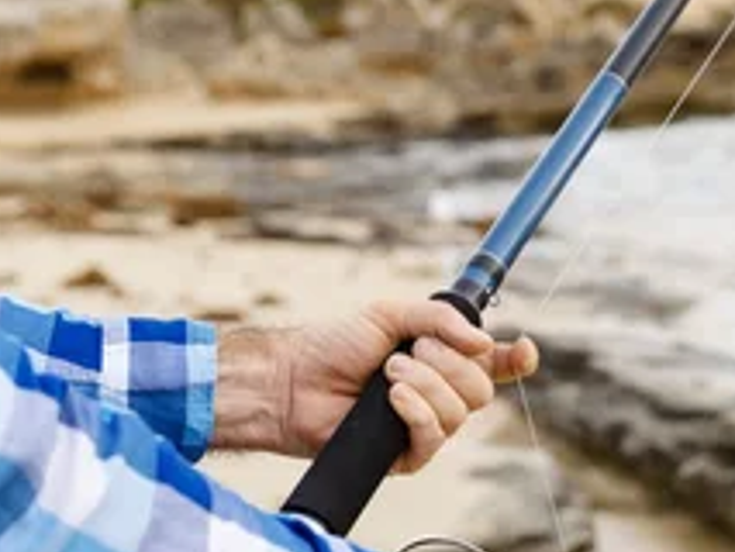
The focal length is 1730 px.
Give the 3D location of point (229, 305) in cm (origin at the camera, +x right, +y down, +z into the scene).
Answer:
(-52, 11, 666)

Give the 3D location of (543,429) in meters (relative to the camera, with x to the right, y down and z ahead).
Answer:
(0.46, 0.40, 4.50)

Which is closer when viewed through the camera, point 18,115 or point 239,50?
point 18,115

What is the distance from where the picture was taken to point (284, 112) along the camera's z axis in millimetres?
29404

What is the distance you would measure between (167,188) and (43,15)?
32.8 feet

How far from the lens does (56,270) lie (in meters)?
7.64

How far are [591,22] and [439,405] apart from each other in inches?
1898

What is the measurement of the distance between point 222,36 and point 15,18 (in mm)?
11646

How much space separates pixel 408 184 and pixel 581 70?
20.0 metres

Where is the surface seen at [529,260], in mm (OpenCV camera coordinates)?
(861, -83, 9125)

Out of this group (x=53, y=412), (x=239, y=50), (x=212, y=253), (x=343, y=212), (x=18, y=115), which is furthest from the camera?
(x=239, y=50)

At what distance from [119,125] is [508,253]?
21149 millimetres

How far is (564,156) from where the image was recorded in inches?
79.6

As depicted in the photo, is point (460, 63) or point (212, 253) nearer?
point (212, 253)

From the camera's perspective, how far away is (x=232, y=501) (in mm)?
1267

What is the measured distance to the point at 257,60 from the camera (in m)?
32.0

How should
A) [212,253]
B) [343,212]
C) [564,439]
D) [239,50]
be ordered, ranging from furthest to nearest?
1. [239,50]
2. [343,212]
3. [212,253]
4. [564,439]

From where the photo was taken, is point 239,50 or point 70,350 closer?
point 70,350

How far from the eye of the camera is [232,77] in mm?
30343

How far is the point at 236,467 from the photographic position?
3.99 m

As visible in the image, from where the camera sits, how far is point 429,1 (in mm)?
51732

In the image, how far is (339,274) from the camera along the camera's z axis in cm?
785

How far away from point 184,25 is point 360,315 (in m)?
31.1
